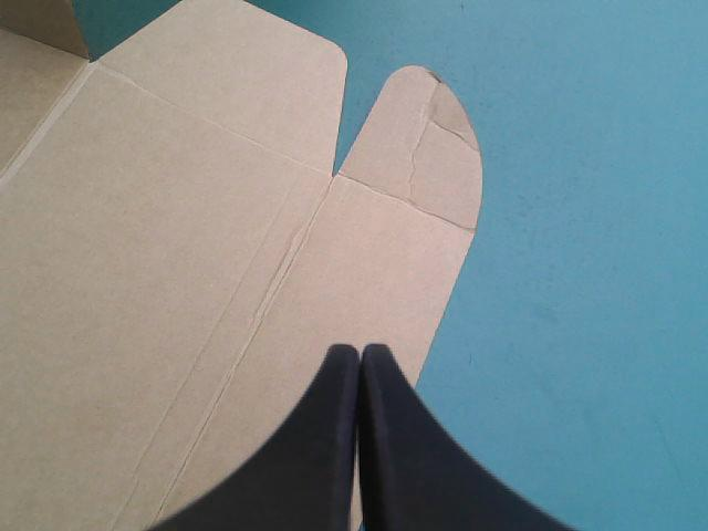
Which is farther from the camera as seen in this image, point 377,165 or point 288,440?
point 377,165

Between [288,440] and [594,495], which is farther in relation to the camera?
[594,495]

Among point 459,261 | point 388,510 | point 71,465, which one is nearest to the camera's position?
point 388,510

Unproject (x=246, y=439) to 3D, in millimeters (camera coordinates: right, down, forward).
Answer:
(-58, 109, 300)

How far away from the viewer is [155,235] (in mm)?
339

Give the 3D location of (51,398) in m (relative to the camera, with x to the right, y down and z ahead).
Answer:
(-0.165, 0.087, 0.301)

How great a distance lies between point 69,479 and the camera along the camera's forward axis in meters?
0.287

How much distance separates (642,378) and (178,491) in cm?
27.0

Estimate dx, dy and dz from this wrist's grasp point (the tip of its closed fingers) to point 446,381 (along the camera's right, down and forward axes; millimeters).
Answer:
(53, 50, 196)

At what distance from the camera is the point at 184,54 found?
390 millimetres

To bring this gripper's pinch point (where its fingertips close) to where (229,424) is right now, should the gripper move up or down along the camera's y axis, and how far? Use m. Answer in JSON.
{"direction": "down", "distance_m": 0.069}

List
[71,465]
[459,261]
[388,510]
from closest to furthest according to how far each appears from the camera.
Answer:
[388,510] < [71,465] < [459,261]

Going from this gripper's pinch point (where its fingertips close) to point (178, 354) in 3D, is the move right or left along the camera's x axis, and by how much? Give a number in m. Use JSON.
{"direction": "left", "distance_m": 0.101}

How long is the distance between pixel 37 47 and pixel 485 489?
0.428 meters

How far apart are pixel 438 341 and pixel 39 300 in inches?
9.25

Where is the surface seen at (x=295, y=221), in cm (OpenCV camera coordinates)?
(-3.6, -1.2, 34.9)

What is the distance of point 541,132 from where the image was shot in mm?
387

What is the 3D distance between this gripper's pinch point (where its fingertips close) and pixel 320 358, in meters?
0.200

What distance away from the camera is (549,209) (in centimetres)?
36.5

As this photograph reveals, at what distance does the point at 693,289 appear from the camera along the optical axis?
350 mm

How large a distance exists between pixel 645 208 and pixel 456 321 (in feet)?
0.510

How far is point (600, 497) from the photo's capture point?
30.1 centimetres

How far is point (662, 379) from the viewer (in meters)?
0.327

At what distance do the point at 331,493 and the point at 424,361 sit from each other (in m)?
0.263

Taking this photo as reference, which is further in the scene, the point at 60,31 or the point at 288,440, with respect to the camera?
the point at 60,31

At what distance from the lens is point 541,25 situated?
1.389ft

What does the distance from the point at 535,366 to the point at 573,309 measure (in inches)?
1.79
